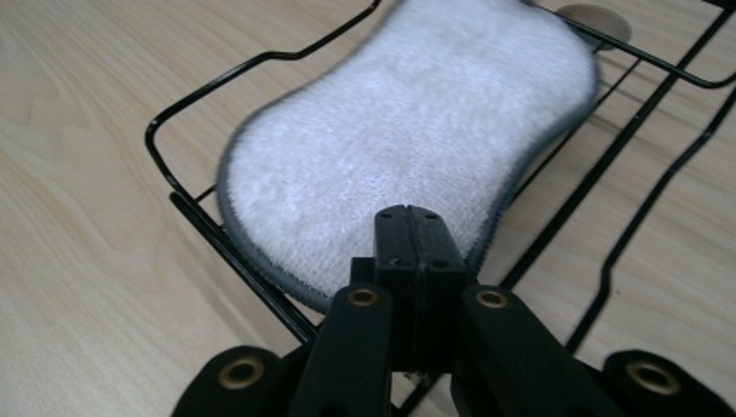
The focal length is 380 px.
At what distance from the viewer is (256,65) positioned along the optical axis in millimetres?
235

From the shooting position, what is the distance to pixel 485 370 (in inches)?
2.29

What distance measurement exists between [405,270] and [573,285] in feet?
0.369

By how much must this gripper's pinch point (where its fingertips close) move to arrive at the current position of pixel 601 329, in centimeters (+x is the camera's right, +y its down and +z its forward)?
(8.2, 4.0, 3.3)

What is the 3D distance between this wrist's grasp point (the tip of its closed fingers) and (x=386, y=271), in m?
0.037

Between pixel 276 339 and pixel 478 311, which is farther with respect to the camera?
pixel 276 339

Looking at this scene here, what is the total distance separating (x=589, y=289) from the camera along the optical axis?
0.154m

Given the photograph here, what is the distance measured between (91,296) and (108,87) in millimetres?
136

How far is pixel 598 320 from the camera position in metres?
0.147

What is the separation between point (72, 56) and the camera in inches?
9.63

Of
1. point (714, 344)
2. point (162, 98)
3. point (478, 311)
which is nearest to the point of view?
point (478, 311)

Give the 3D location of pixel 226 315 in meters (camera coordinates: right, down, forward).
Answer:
(-0.058, 0.044, 0.154)

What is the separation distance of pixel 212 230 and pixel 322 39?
16.1 cm

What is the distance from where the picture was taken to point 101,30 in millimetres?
258

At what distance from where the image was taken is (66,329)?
15.4 cm

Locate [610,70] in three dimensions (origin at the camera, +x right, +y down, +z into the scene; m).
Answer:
(0.143, -0.081, 0.220)

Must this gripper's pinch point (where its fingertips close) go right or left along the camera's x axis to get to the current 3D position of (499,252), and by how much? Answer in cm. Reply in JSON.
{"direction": "right", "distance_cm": 4.8}

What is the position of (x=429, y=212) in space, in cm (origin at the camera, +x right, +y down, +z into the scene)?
(1.6, 0.1, 9.9)

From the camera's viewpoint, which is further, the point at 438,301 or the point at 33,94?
the point at 33,94

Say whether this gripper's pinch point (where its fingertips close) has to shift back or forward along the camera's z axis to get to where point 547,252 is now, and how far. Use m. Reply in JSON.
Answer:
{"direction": "forward", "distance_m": 0.051}

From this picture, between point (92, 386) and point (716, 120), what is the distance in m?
0.314

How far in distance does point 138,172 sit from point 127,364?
9.5 cm

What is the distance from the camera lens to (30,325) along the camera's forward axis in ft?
0.510

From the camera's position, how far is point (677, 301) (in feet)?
0.492

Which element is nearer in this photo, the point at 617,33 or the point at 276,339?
the point at 276,339

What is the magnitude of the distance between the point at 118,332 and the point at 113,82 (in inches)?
6.28

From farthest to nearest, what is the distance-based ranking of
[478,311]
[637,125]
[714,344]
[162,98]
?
[162,98]
[637,125]
[714,344]
[478,311]
